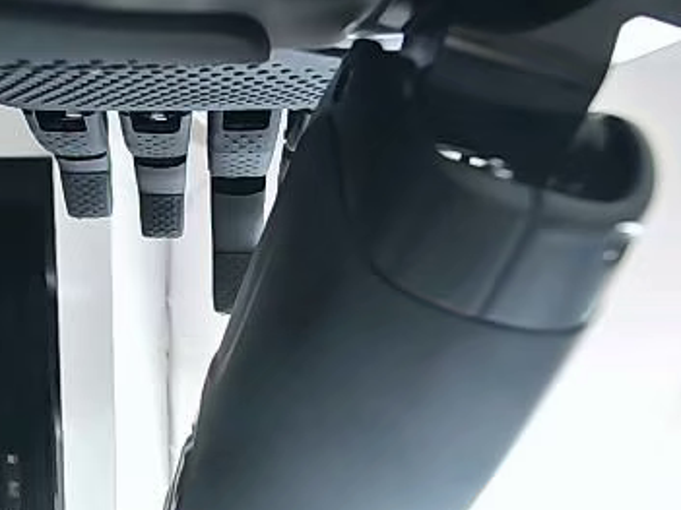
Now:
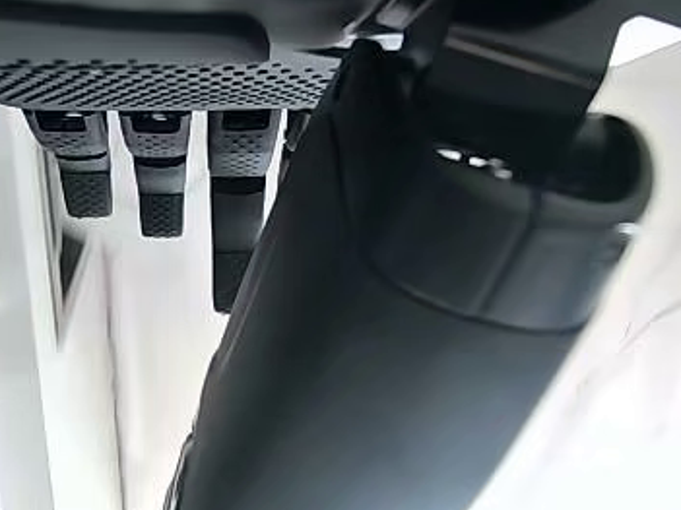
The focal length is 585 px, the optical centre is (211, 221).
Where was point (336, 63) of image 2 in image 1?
on the gripper
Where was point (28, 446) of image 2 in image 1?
[96, 227]
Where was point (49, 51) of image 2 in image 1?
on the gripper
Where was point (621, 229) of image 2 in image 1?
on the gripper
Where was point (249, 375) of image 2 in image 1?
on the gripper
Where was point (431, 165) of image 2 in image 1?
on the gripper
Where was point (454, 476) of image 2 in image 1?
on the gripper
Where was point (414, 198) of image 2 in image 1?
on the gripper
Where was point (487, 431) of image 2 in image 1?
on the gripper
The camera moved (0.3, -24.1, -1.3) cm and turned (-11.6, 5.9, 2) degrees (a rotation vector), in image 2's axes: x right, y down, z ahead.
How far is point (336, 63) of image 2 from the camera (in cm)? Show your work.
Match in image 1: it moves with the camera, so can't triangulate
Depth by eye: about 8.8 cm
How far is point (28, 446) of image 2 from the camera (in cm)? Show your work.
Match in image 1: (96, 227)
Lens distortion: small
Corrected for the turn = (96, 227) rotated by (11.6, -5.9, -2) degrees = (27, 111)
Parallax in y = 111 - 446 = -335 px
Pixels from centre = 111 - 221 = -110 px
Depth = (focal length * move down - pixels from centre * move ahead) / parallax = (585 * (-24.1) - (-110) * (-1.3)) / (-335) = (-14098.5 - 143) / (-335) = -14241.5 / (-335) = 42.5 cm
